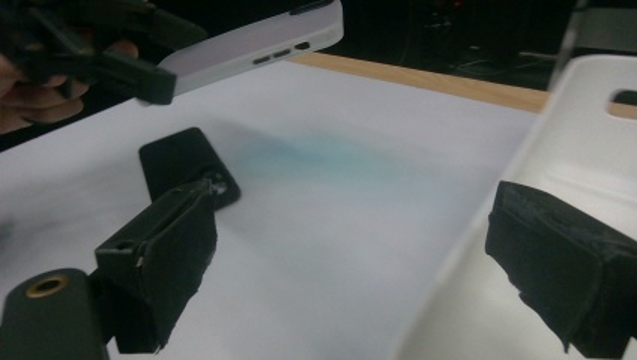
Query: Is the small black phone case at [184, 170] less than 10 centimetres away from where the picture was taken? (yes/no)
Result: no
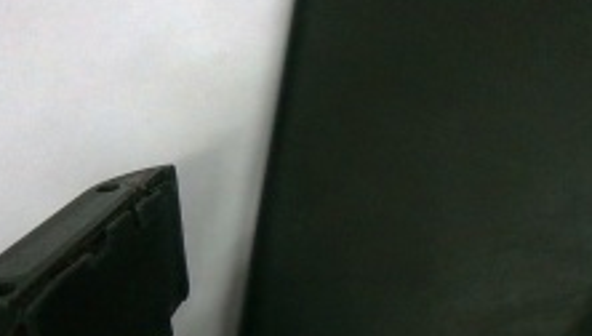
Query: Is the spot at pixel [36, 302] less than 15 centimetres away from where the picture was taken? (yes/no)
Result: yes
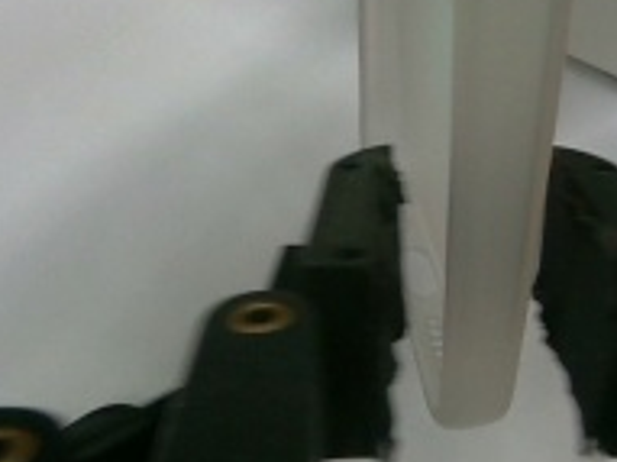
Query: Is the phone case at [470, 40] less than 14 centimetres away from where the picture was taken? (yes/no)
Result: yes
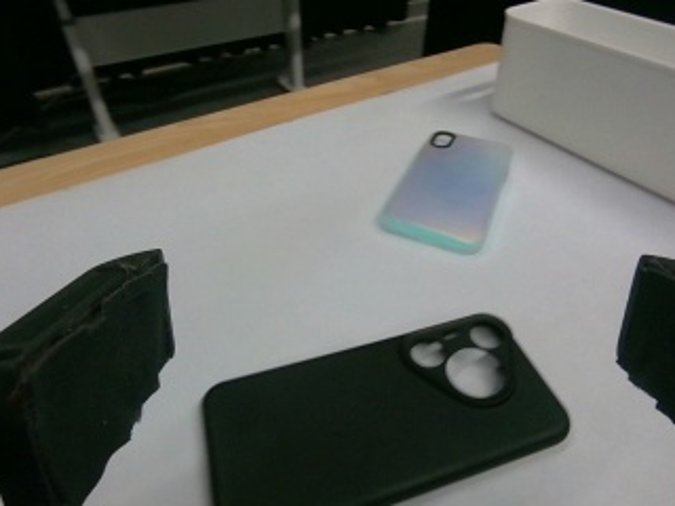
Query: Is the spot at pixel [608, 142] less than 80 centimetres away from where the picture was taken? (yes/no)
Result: yes
